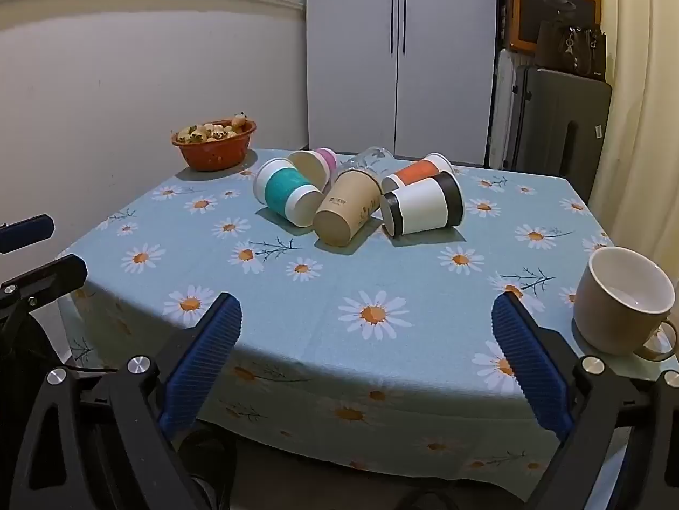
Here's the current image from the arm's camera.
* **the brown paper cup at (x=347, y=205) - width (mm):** 58
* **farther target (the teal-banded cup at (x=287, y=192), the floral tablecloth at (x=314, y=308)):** teal-banded cup
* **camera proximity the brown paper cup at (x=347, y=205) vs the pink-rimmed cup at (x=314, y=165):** brown paper cup
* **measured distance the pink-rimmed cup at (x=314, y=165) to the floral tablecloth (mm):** 249
